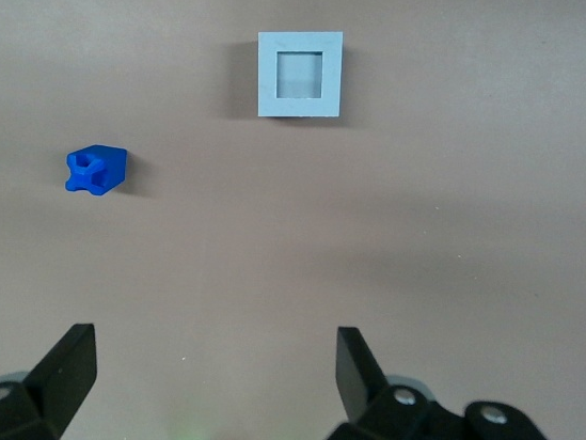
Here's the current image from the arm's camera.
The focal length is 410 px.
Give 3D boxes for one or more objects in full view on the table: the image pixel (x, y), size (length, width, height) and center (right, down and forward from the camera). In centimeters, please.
- blue plastic block: [94, 169]; [5.4, 4.8, 8.3]; [-24.2, -6.5, 48.7] cm

